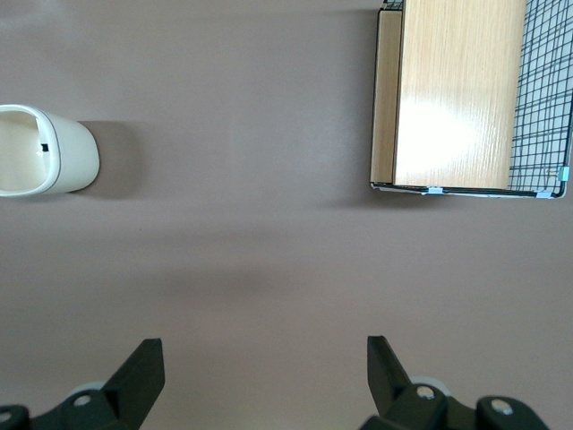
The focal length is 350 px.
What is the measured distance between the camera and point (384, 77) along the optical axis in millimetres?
586

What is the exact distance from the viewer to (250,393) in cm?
67.1

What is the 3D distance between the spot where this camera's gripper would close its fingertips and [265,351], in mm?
548

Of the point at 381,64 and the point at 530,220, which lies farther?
the point at 530,220

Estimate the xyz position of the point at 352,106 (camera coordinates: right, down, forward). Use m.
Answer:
(0.109, -0.194, 0.608)

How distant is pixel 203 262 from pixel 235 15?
1.447 feet

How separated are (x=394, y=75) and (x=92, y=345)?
29.43 inches

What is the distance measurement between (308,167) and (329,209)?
83 millimetres

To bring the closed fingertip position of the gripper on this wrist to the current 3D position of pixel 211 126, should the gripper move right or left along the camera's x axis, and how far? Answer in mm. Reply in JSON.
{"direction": "left", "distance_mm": 131}

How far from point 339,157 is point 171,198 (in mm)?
315

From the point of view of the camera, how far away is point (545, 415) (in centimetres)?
66.8

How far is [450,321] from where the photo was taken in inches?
25.55

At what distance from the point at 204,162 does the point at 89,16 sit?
1.049ft

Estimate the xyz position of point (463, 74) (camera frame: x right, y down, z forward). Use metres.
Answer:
(0.227, -0.185, 0.449)

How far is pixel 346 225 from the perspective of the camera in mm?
632

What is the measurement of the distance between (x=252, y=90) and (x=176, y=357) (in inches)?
20.54

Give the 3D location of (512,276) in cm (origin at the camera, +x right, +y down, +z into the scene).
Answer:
(41.4, 11.3, 63.8)

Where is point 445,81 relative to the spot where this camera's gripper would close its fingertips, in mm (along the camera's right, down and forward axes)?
(213, -229, 295)

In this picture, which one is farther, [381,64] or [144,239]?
[144,239]

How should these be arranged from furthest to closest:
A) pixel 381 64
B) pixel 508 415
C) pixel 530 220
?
pixel 530 220 → pixel 381 64 → pixel 508 415

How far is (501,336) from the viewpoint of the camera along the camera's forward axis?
65.1 cm

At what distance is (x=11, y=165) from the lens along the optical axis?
0.55 meters

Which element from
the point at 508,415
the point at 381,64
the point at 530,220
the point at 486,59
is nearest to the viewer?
the point at 508,415

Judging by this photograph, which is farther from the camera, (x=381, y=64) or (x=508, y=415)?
(x=381, y=64)

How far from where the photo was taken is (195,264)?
64.3 centimetres

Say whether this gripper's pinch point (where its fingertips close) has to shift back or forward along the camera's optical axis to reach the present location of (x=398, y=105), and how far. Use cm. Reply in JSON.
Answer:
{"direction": "forward", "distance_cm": 30.0}

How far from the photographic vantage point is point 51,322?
0.66 metres
